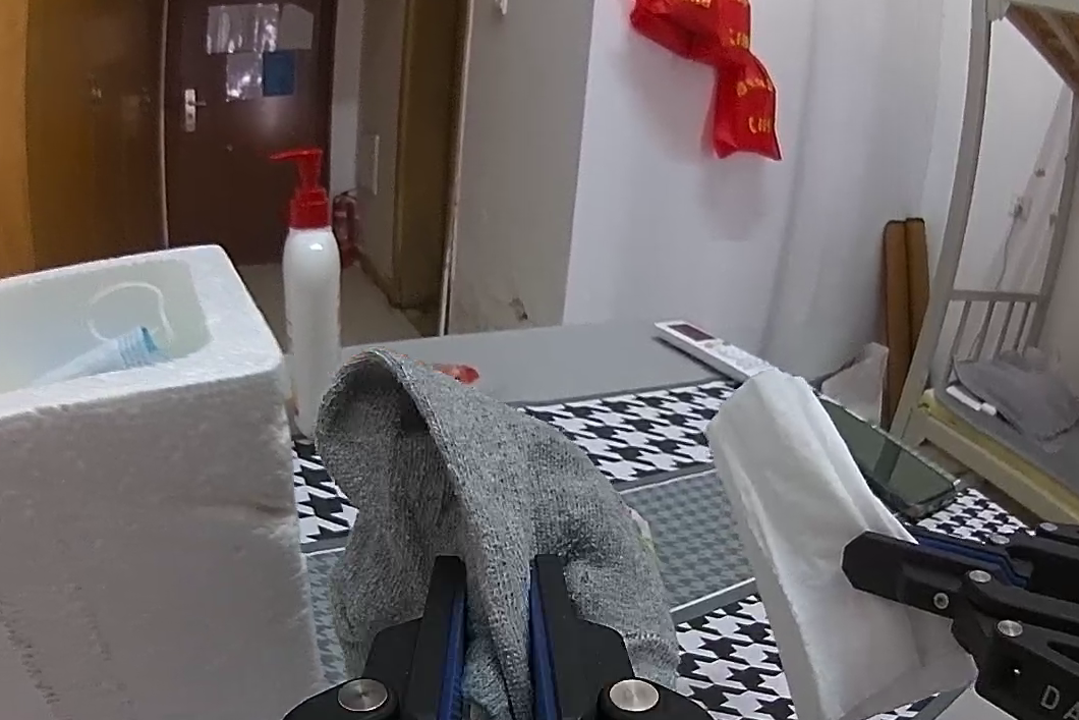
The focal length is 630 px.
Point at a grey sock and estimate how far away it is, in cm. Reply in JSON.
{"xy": [441, 467], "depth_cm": 12.8}
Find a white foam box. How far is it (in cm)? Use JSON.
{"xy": [57, 573], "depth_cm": 14.4}
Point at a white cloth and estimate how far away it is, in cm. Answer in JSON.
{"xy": [859, 656], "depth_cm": 16.3}
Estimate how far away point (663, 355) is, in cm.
63.3
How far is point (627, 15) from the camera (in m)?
1.251
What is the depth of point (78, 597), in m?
0.150
